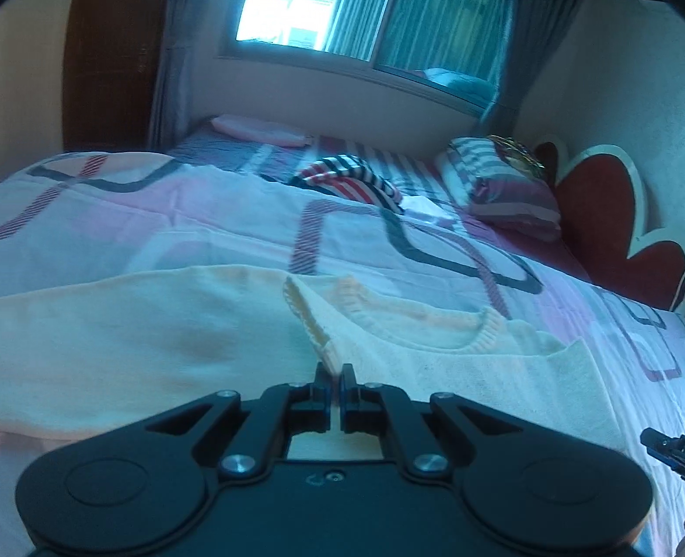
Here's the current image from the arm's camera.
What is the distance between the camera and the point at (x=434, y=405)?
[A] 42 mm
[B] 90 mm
[B] 90 mm
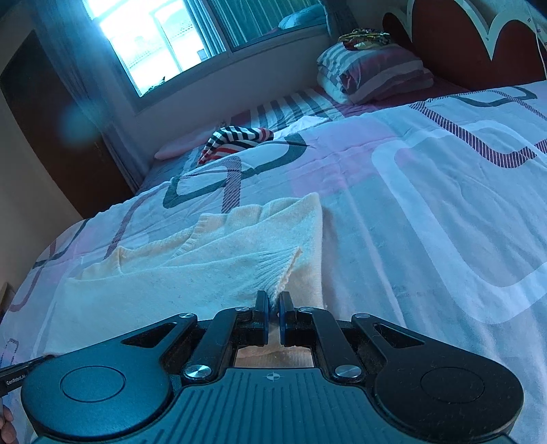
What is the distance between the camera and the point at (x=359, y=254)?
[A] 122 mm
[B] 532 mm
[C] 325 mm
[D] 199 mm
[D] 199 mm
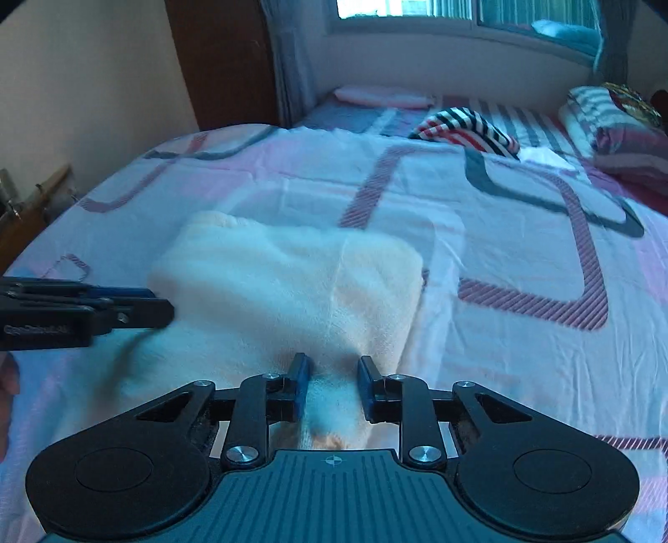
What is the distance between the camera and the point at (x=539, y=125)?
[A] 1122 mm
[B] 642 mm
[A] 1122 mm
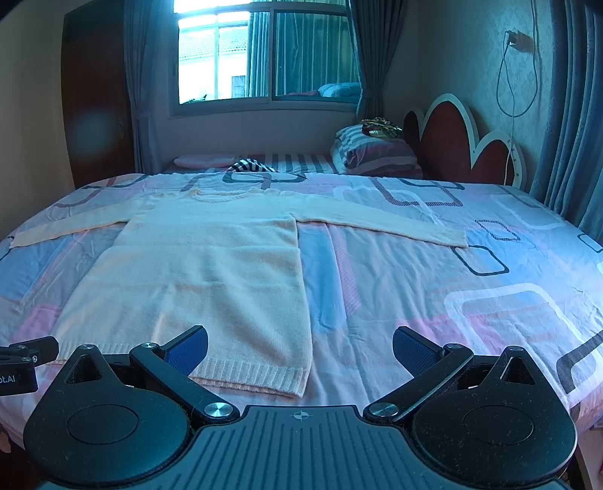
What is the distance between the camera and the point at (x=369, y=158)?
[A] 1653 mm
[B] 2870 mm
[A] 1653 mm
